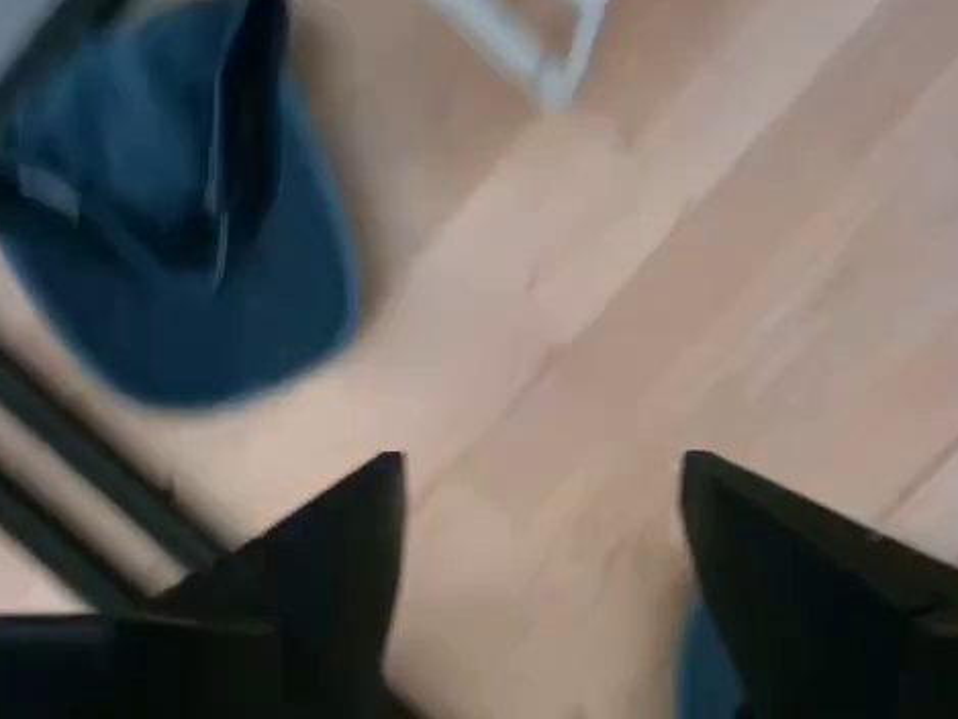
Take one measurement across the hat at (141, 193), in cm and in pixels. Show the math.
Actual size ≈ 19.5 cm
Endpoints: (100, 40), (199, 405)
Apparent size = √((199 − 100)² + (405 − 40)²) = 378 px
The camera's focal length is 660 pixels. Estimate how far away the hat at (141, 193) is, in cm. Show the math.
Depth = focal length × actual size / apparent size = 660 × 19.5 / 378 = 34.0 cm
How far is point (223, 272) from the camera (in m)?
0.34
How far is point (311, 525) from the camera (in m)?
0.08
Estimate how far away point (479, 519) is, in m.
0.37
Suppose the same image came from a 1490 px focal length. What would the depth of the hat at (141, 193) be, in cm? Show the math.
Depth = focal length × actual size / apparent size = 1490 × 19.5 / 378 = 76.9 cm
